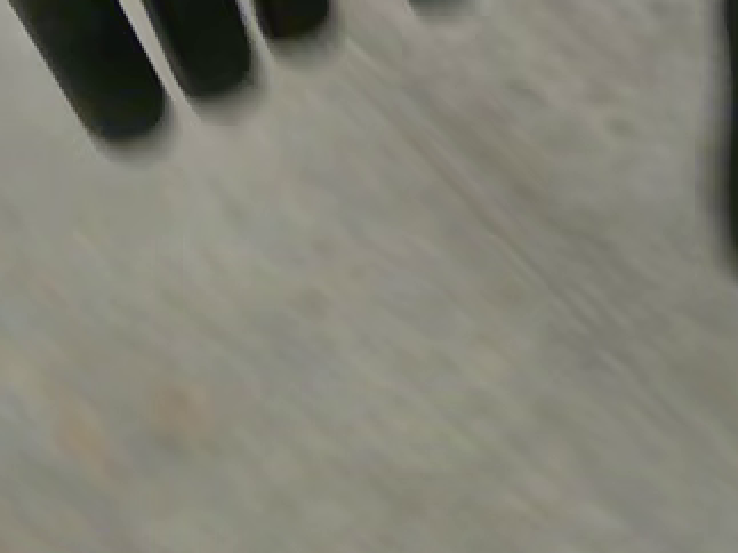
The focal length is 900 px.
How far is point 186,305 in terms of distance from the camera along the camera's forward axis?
606 mm

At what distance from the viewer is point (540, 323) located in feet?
1.968

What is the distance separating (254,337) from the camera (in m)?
0.601

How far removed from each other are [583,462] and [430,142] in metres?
0.239

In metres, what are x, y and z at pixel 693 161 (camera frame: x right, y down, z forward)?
(0.231, -0.082, 0.624)

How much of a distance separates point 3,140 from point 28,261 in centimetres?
9.1

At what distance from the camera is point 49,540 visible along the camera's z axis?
57.6 centimetres

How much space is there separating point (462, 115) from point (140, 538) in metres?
0.351

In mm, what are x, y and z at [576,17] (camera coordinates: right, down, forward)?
(155, -193, 649)

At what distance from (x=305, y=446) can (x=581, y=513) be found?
180 millimetres

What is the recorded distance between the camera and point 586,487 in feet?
1.893

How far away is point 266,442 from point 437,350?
0.125 m

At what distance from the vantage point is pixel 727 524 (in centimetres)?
57.0

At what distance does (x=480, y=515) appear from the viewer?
574mm

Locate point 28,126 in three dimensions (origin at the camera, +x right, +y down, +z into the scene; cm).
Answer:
(-23.9, -10.6, 63.4)

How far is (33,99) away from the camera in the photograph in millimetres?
636

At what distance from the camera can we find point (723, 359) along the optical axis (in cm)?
59.3

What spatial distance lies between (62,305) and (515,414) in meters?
0.307
